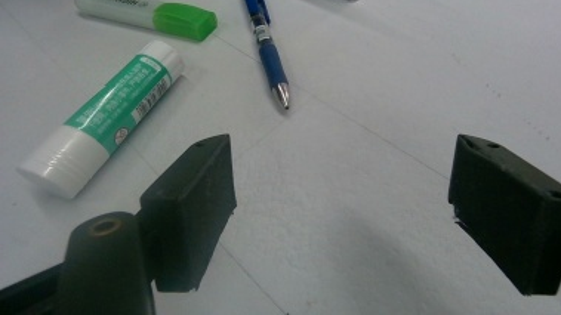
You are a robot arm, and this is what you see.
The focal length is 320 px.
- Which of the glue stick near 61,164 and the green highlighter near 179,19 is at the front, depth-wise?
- The closer one is the glue stick.
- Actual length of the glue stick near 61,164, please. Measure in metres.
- close to 0.095 m
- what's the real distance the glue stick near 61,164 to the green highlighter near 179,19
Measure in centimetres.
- roughly 12.8 cm
